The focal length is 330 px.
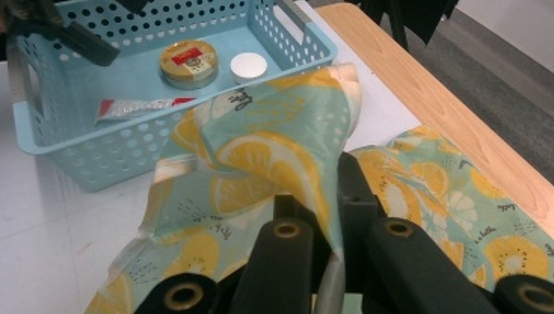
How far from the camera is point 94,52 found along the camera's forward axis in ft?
0.91

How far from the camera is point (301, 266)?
0.198ft

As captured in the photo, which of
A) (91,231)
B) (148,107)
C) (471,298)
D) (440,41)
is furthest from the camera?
(440,41)

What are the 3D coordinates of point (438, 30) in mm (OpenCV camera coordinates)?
(816, -636, 1612)

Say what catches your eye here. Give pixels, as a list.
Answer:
- fabric [275, 159]

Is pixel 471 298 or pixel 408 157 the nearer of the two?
pixel 471 298

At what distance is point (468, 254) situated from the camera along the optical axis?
277 millimetres

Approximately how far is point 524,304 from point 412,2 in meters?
1.48

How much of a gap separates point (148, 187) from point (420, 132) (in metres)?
0.30

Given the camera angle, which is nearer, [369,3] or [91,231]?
[91,231]

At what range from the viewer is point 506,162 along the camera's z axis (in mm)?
389

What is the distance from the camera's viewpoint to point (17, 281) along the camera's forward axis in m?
0.28

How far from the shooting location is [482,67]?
1.46 meters

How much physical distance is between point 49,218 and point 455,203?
0.39 metres

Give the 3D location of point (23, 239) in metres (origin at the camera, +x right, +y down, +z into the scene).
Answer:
(-0.227, 0.074, 0.303)

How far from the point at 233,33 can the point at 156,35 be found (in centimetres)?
10.6

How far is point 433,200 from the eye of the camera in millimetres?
304

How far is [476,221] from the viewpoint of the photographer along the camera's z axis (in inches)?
11.77
